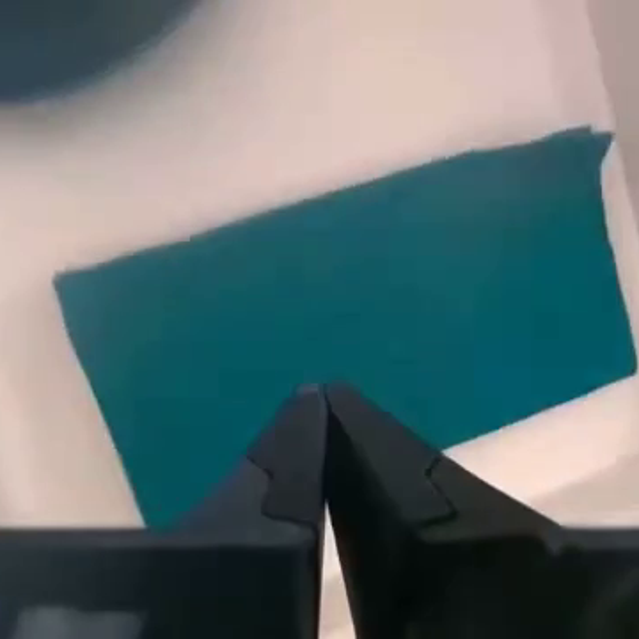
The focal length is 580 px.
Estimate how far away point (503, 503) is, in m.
0.064
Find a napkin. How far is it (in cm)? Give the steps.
Position in the image: (418, 267)
Endpoints: (99, 408), (612, 252)
Size in the image = √((612 − 99)² + (408 − 252)²) = 536 px
True size ≈ 22.5 cm
Depth = focal length × true size ÷ size in the image = 580 × 22.5 ÷ 536 = 24.3 cm
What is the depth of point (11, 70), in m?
0.195
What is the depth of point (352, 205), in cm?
23.5
